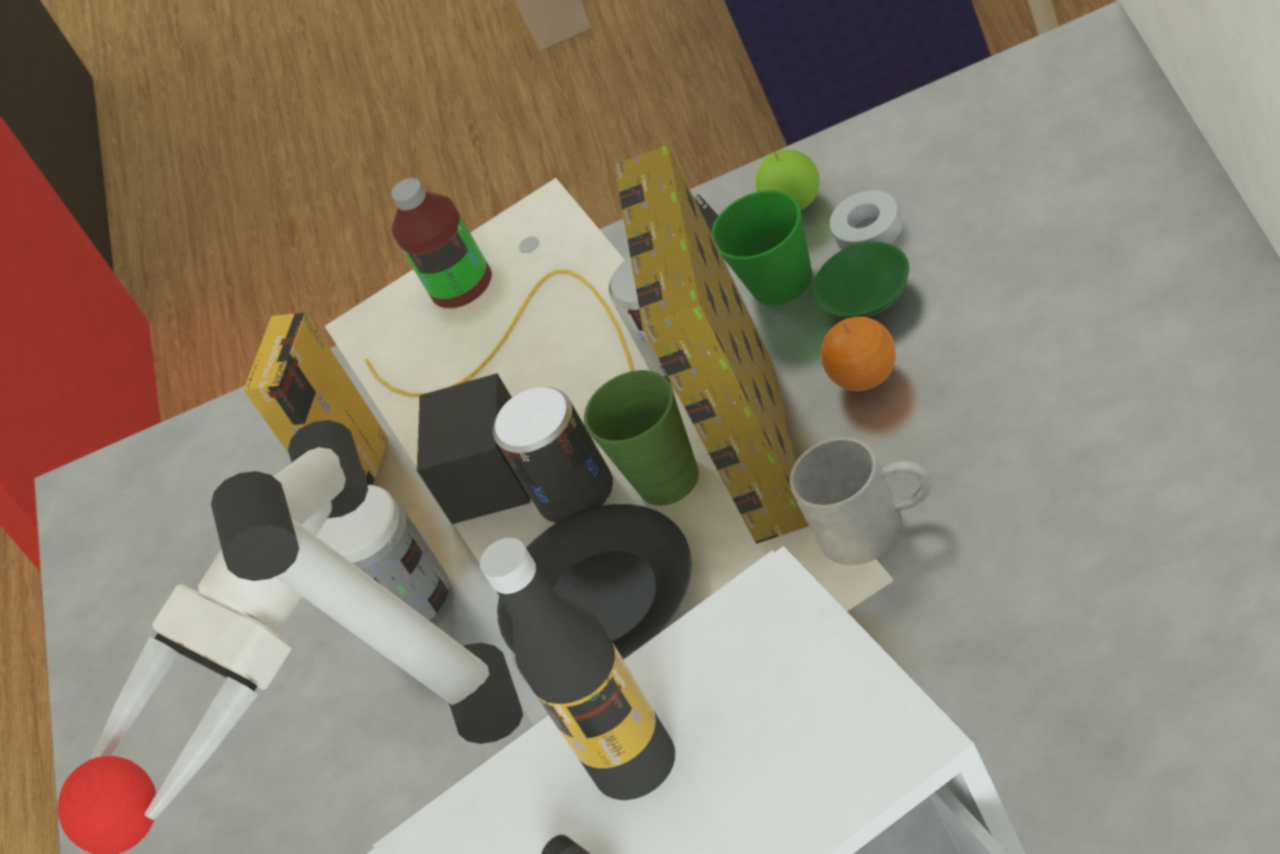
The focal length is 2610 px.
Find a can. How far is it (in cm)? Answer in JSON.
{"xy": [552, 453], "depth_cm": 224.8}
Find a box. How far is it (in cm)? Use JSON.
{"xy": [708, 342], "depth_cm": 204.9}
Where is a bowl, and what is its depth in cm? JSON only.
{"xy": [861, 279], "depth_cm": 238.3}
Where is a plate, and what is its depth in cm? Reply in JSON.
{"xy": [614, 570], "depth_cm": 225.8}
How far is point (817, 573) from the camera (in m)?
2.179
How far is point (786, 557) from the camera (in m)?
1.827
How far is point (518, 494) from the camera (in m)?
2.342
